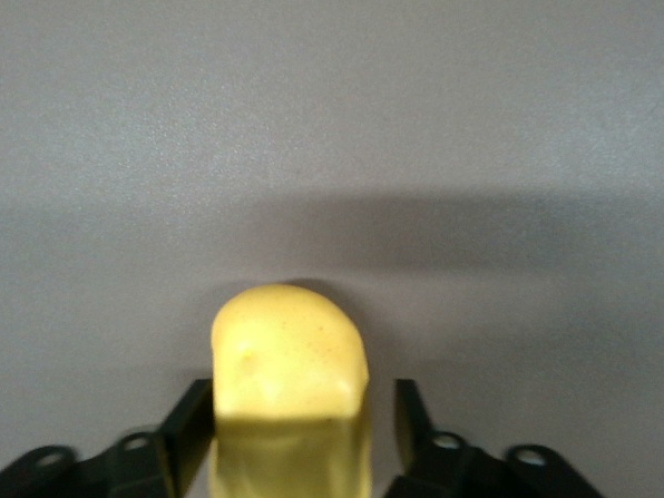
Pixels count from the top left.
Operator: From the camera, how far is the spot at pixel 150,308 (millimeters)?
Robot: approximately 165 millimeters
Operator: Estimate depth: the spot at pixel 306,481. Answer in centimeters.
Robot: approximately 13.1 centimeters
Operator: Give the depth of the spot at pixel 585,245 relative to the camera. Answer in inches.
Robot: approximately 6.2 inches
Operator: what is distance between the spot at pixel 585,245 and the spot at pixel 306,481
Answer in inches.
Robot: approximately 5.0 inches
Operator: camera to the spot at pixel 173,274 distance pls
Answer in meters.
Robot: approximately 0.163 meters
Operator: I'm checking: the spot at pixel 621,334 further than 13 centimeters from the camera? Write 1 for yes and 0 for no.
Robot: 1
